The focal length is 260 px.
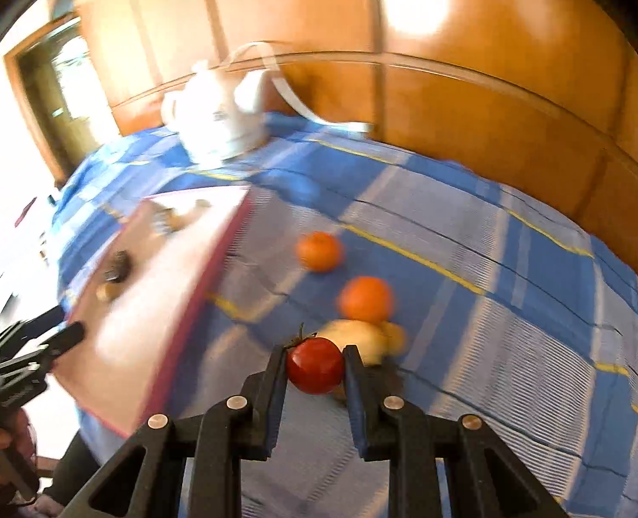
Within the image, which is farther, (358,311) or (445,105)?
(445,105)

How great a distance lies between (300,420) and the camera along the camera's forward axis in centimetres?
16.8

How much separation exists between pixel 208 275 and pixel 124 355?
13.0cm

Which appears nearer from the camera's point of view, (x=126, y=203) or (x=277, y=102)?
(x=126, y=203)

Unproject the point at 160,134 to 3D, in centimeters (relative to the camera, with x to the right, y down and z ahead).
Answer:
(-50.6, -41.8, 67.0)

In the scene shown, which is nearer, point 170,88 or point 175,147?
point 175,147

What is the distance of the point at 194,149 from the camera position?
406 mm

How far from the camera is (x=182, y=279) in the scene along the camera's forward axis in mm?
259

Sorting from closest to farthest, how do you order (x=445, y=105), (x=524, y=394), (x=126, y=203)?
(x=524, y=394) < (x=445, y=105) < (x=126, y=203)

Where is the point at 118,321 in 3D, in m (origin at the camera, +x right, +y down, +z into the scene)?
(-0.232, 0.067, 0.230)

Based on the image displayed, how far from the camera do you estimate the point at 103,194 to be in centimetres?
48.6

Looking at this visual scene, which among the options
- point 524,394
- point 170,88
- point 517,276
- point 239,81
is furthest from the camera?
point 170,88

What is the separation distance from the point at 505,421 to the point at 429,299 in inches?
5.35

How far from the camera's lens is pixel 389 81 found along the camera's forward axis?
0.355 m

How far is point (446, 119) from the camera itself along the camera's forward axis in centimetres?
34.9

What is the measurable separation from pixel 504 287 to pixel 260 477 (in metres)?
0.285

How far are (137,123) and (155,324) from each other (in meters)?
1.180

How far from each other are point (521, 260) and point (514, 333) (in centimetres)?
10.3

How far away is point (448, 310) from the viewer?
21.8 cm

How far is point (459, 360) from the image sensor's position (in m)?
0.186

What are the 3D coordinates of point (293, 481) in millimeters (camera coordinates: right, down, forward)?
(-18, 157, 135)

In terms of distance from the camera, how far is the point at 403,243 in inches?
10.75

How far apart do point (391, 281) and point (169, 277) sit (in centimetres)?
24.0
